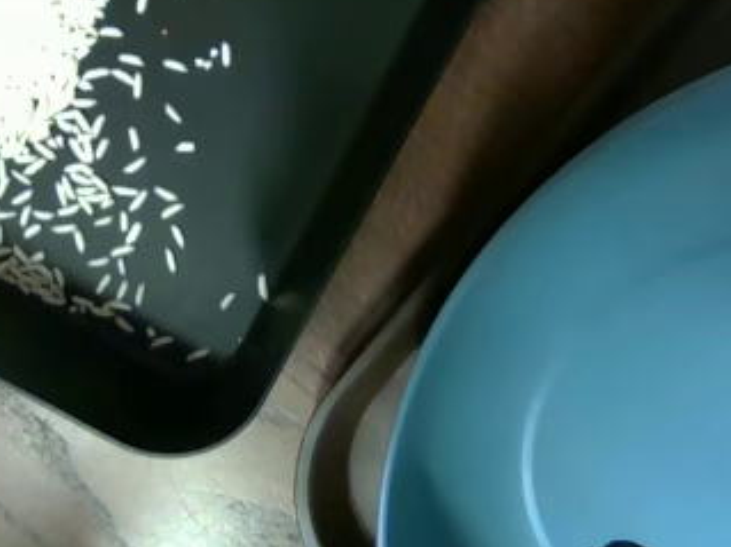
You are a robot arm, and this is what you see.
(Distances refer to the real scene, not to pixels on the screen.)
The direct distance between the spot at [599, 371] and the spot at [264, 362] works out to 0.087 m.
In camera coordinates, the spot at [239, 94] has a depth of 0.192 m.
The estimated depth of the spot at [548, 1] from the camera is 0.195 m.
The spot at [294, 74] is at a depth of 0.192 m.
